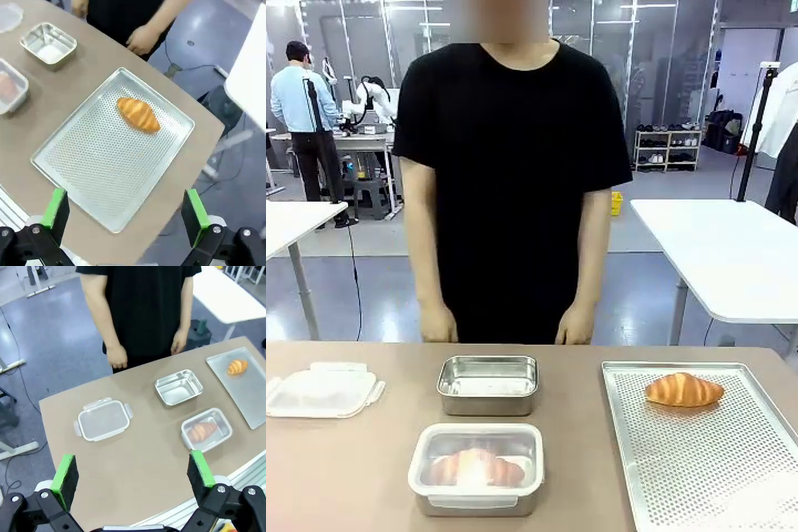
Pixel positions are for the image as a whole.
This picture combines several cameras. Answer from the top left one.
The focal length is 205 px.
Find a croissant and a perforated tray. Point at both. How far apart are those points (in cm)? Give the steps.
Croissant: pixel (138, 114), depth: about 55.9 cm
Perforated tray: pixel (92, 182), depth: about 52.8 cm
Difference across the image: about 22.0 cm
Depth difference = 55.9 - 52.8 = 3.1 cm
Distance = sqrt(difference across the image^2 + depth difference^2) = sqrt(22.0^2 + 3.1^2) = 22.2 cm
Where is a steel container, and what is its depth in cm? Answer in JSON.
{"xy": [49, 45], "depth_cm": 64.0}
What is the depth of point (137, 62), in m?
0.670
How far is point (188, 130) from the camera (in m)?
0.622
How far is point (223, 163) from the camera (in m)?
1.583
